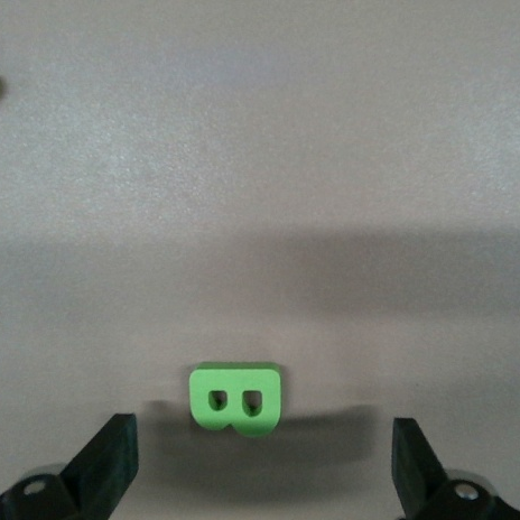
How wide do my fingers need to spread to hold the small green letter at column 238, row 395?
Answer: 3.1 centimetres
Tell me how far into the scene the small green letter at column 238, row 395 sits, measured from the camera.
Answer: 14.8 centimetres
